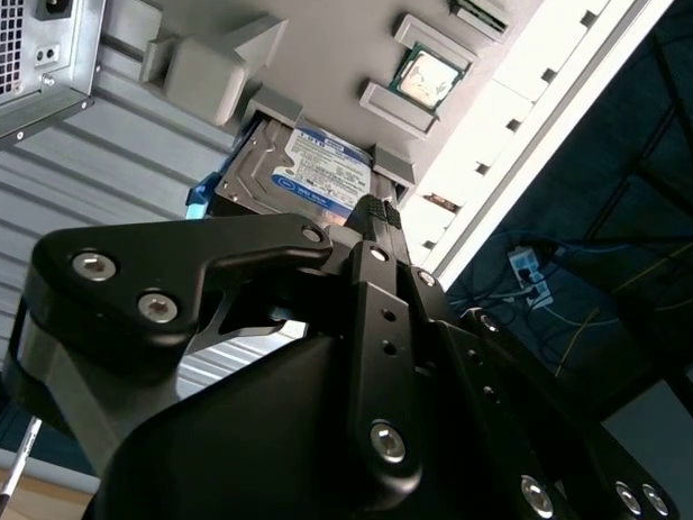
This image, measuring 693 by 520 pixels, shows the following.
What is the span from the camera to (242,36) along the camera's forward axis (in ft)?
0.716

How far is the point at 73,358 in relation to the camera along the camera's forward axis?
69 mm

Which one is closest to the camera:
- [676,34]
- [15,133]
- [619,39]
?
[15,133]

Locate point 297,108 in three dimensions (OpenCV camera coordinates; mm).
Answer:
(-35, -108, 315)

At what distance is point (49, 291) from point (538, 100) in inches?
13.35

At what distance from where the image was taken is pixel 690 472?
53.92 inches

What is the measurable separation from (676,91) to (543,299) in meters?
0.668

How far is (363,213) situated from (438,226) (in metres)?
0.236

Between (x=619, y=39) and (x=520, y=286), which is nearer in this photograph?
(x=619, y=39)

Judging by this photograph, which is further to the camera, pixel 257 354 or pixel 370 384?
pixel 257 354

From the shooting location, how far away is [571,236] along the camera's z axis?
1.285 meters

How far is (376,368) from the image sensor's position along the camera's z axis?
0.078 m

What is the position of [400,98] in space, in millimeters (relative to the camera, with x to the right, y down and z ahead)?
(38, -114, 311)

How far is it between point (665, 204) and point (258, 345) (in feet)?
4.123

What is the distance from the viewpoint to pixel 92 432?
6.6 centimetres

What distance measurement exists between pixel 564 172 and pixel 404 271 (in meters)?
1.220

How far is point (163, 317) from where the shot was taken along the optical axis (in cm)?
7.0

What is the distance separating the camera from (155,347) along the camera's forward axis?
6.7 cm

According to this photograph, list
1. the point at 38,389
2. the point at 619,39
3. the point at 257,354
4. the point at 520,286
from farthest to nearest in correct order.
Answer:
the point at 520,286 > the point at 257,354 > the point at 619,39 > the point at 38,389

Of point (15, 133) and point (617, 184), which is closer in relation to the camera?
point (15, 133)

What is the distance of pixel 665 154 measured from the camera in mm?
1144

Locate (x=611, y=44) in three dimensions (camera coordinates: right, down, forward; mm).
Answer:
(182, -148, 300)

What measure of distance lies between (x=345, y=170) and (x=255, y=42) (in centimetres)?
9.2
